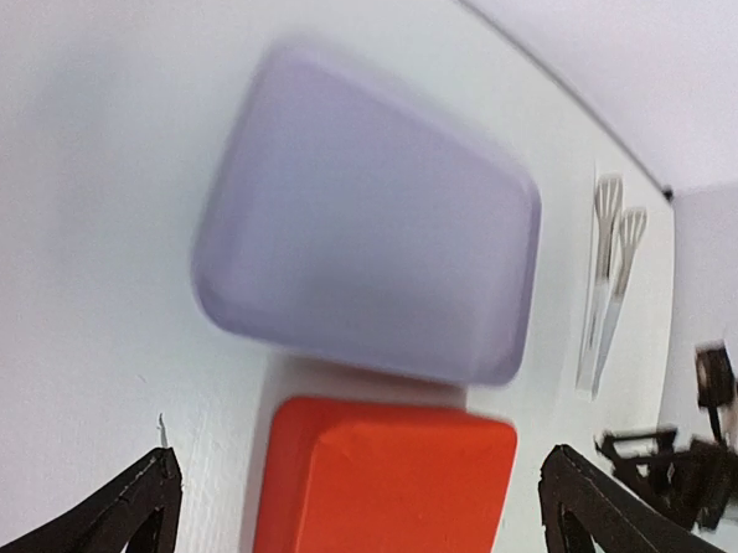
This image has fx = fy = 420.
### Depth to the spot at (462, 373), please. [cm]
36.0 cm

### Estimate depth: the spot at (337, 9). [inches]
12.2 in

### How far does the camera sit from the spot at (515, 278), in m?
0.401 m

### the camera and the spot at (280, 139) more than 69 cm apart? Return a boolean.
false

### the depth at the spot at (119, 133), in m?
0.223 m

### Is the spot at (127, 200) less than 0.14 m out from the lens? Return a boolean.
false

